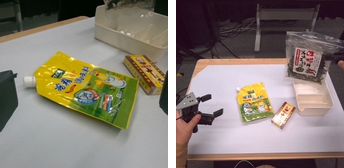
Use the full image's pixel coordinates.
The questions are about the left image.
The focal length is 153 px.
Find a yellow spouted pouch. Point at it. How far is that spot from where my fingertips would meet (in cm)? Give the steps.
Where the fingertips would meet: pixel (84, 77), depth ≈ 10.8 cm
Yellow spouted pouch: pixel (84, 89), depth ≈ 27.8 cm
Ahead = object depth - fingertip depth = 27.8 - 10.8 = 17.0 cm
Right of the fingertips ≈ 0.6 cm
Down from the fingertips ≈ 1.5 cm
Distance = √(ahead² + right² + down²) = √(17.0² + 0.6² + 1.5²) = 17.1 cm
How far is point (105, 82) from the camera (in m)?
0.294
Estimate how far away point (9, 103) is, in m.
0.082
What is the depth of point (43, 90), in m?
0.269
